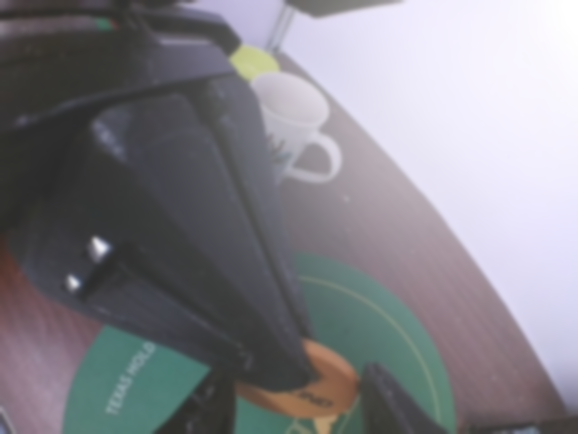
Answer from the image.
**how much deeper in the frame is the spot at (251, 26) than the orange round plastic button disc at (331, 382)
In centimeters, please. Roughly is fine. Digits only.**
51

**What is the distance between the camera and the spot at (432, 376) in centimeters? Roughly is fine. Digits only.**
36

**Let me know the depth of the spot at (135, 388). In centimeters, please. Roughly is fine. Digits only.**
23

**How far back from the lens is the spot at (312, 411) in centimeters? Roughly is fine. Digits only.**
9

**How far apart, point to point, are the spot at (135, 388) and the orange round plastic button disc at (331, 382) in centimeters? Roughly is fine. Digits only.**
25

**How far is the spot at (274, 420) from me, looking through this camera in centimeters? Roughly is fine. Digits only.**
27

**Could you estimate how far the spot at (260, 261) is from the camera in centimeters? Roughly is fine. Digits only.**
6

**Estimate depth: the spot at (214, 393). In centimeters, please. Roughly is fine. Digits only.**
8

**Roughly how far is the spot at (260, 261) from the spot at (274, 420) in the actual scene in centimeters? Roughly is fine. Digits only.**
29

